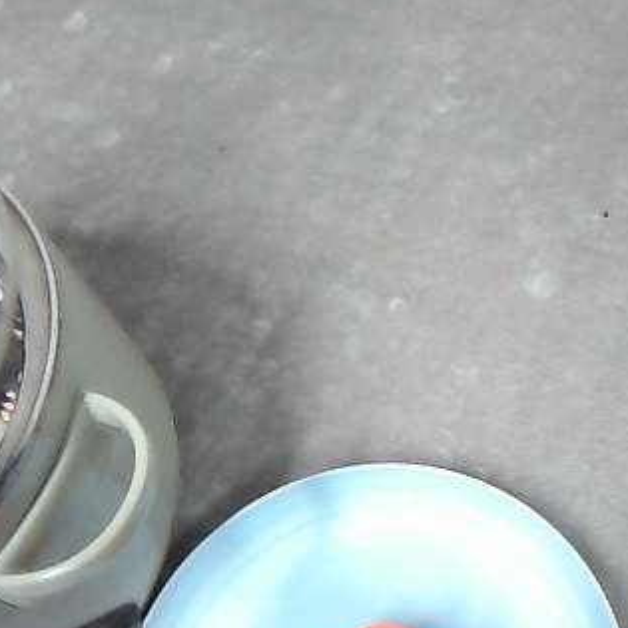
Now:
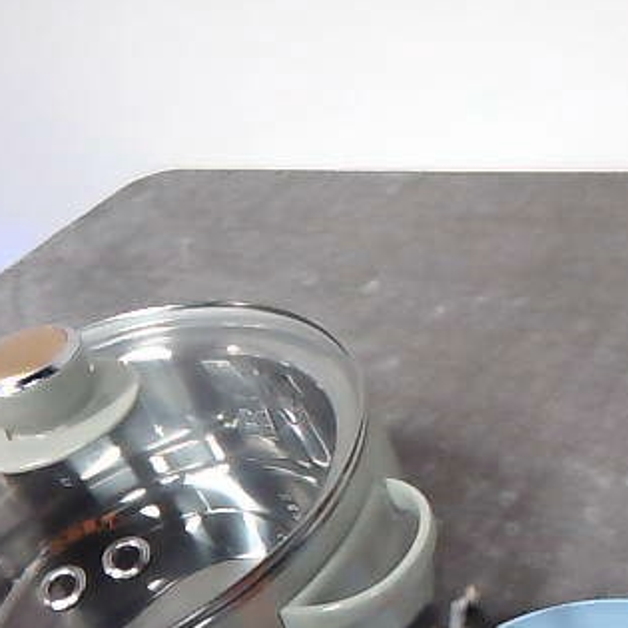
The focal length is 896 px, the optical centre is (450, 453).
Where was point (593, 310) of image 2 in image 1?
[349, 69]
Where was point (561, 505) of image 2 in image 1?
[319, 336]
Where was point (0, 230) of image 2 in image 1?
out of view
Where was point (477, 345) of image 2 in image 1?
[215, 117]
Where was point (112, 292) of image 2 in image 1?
out of view
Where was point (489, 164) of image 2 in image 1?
out of view
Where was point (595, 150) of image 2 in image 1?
out of view
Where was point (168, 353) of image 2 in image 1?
out of view
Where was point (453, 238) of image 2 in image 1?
out of view
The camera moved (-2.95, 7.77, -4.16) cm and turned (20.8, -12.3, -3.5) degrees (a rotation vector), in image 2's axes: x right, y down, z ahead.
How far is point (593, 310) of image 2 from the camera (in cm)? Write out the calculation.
In image 1: (349, 69)
Lens distortion: small
Without the rotation = (349, 69) rotated by (-20.8, 12.3, 3.5) degrees = (557, 417)
Parallax in y = 417 - 310 = 107 px
Pixels from centre = 417 - 453 = -36 px
Depth = (focal length * move down - pixels from centre * move ahead) / parallax = (896 * 7.77 - (-36) * (-4.16)) / 107 = (6961.92 - 149.76) / 107 = 6812.16 / 107 = 63.7 cm
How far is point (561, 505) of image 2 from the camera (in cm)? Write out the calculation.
In image 1: (319, 336)
Lens distortion: small
Without the rotation = (319, 336) rotated by (-20.8, 12.3, 3.5) degrees = (511, 665)
Parallax in y = 665 - 505 = 160 px
Pixels from centre = 665 - 453 = 212 px
Depth = (focal length * move down - pixels from centre * move ahead) / parallax = (896 * 7.77 - 212 * (-4.16)) / 160 = (6961.92 - (-881.92)) / 160 = 7843.84 / 160 = 49.0 cm
